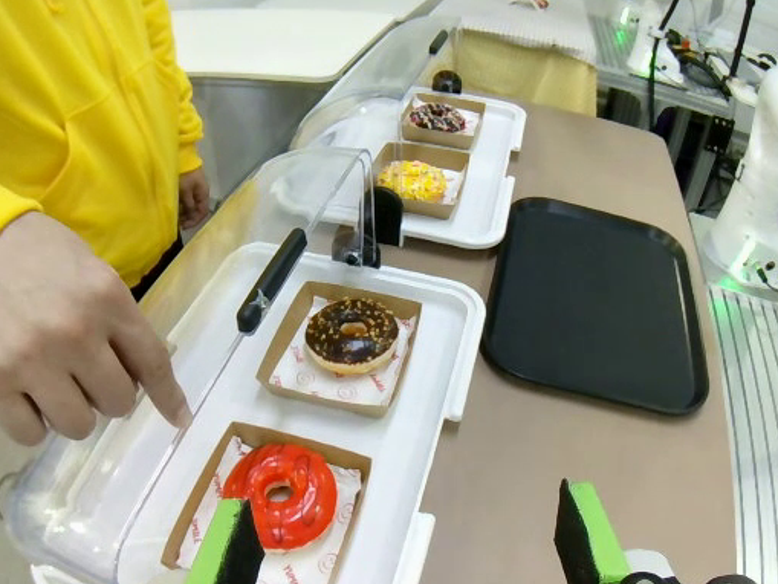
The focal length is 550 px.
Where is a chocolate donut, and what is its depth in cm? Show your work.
Position in the image: (352, 337)
Edges: (304, 336), (398, 336)
Apparent size = 398 − 304 = 94 px
Actual size ≈ 9.3 cm
Depth = focal length × actual size / apparent size = 550 × 9.3 / 94 = 54.4 cm
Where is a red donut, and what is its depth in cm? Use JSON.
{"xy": [291, 523], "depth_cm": 40.6}
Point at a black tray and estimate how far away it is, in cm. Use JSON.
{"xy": [593, 309], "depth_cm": 62.1}
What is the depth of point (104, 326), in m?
0.232
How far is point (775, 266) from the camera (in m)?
0.840
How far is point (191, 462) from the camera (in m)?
0.479
